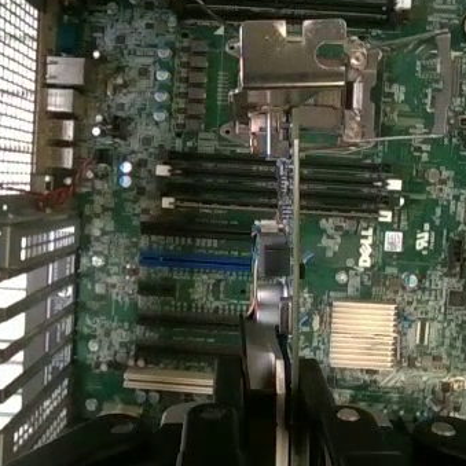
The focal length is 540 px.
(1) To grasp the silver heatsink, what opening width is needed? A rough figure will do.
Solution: 44 millimeters
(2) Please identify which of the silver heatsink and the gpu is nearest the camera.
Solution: The gpu
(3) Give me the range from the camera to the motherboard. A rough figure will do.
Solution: 355 millimeters
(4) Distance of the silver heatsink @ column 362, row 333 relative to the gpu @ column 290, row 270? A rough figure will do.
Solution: 229 millimeters
